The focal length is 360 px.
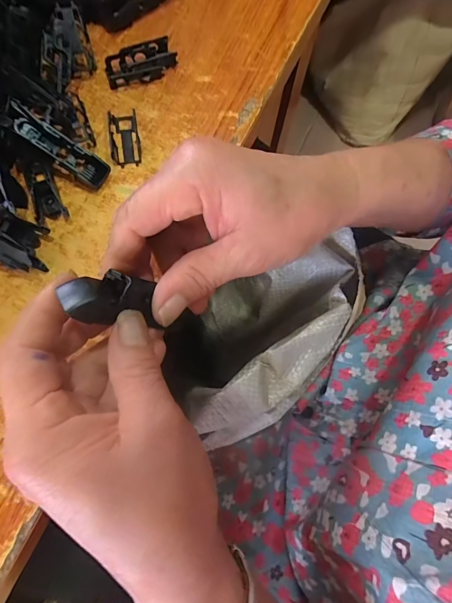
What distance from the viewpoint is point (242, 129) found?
26.2 centimetres

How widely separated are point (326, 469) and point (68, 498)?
0.231m

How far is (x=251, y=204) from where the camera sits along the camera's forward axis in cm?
16.5

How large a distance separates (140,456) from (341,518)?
158 millimetres

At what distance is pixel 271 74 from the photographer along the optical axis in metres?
0.274

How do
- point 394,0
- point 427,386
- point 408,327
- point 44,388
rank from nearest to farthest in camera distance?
point 44,388 < point 427,386 < point 408,327 < point 394,0

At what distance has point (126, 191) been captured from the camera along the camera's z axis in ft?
0.819

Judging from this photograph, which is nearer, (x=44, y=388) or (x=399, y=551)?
(x=44, y=388)

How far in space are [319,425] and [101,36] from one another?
0.365 metres

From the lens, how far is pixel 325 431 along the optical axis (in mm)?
309

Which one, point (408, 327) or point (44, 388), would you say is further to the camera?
point (408, 327)

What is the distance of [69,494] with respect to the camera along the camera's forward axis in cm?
13.2

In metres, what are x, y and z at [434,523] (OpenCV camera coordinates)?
(0.104, 0.110, 0.179)

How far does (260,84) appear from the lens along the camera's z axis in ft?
0.889

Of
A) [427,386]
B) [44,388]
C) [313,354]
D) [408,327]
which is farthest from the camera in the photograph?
[313,354]

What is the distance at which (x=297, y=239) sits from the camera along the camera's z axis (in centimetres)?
17.9

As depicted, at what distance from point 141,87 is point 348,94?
79.8cm

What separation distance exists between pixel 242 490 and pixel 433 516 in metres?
0.205

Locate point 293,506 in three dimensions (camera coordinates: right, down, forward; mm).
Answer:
(56, 171, 302)

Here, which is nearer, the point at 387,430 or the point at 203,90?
the point at 387,430

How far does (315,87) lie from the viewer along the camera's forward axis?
96.1cm

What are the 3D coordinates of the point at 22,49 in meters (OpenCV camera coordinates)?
(-0.133, -0.164, 0.235)

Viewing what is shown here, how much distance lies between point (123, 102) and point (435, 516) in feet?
1.061
